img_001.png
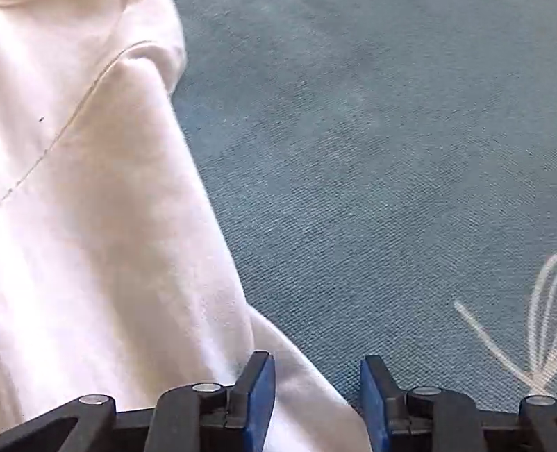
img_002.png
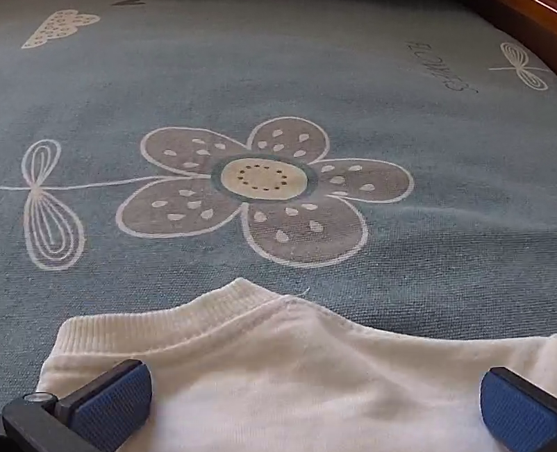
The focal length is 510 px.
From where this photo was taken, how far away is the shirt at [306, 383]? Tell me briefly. Along the camera's viewing axis, the shirt at [306, 383] is 145 mm out.
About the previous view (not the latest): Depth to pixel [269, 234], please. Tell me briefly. From where the picture was taken, pixel [269, 234] is about 186 mm away.
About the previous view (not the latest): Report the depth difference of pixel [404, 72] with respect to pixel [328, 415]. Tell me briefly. Pixel [404, 72] sits deeper in the scene than pixel [328, 415], by 85 mm.
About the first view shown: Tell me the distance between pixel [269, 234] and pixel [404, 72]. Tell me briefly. The actual distance between pixel [269, 234] and pixel [404, 72] is close to 102 mm.
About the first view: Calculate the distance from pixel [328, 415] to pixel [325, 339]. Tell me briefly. Measured in 3D, the distance from pixel [328, 415] to pixel [325, 339] is 34 mm.
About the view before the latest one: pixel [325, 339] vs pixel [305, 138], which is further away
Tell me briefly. Ranking pixel [325, 339] and pixel [305, 138] by depth, the farther comes out as pixel [305, 138].
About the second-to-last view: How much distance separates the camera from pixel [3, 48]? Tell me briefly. Pixel [3, 48] has a depth from the camera of 226 mm.
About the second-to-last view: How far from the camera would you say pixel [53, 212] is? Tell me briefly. Seen from the camera, pixel [53, 212] lies at a depth of 158 mm.
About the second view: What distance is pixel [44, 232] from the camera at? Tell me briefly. The range from the camera to pixel [44, 232] is 239 mm.
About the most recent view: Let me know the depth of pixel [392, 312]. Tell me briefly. The depth of pixel [392, 312] is 204 mm.
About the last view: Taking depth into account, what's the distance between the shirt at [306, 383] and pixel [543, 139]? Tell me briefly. The actual distance between the shirt at [306, 383] and pixel [543, 139] is close to 297 mm.
